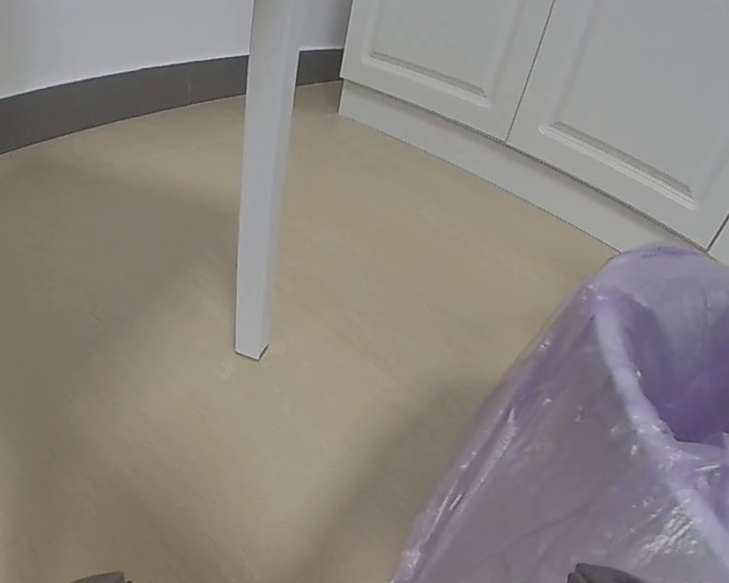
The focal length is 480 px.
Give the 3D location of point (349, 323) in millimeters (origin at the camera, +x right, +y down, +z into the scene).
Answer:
(-16, 33, 505)

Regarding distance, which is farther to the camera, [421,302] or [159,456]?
[421,302]

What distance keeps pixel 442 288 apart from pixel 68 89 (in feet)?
2.345

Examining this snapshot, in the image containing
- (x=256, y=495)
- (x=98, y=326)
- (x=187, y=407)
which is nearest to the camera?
(x=256, y=495)

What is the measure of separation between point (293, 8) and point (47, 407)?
0.353 metres

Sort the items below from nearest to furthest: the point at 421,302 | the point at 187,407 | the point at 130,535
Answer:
the point at 130,535 < the point at 187,407 < the point at 421,302

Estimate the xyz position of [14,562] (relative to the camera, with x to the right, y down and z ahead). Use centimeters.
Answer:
(-23.4, 17.6, 23.9)

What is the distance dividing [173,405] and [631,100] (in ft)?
2.560

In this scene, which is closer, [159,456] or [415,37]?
[159,456]

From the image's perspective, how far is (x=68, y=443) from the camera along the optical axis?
1.055 feet

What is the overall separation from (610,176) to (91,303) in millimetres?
790

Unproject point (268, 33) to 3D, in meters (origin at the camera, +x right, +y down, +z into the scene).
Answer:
(-0.056, -0.158, 0.272)

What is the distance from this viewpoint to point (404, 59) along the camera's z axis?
0.901 metres

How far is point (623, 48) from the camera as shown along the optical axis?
2.189 ft

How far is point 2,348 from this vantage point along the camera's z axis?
0.375 meters

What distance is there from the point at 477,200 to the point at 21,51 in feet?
2.638

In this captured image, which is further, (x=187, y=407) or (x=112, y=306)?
(x=112, y=306)

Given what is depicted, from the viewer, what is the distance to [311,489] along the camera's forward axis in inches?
13.44

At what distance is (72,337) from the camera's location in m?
0.406

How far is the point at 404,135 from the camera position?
988mm

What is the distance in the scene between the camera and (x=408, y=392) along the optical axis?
444 millimetres

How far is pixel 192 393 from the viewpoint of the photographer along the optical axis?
0.389 meters

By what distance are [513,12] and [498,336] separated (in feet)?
1.884
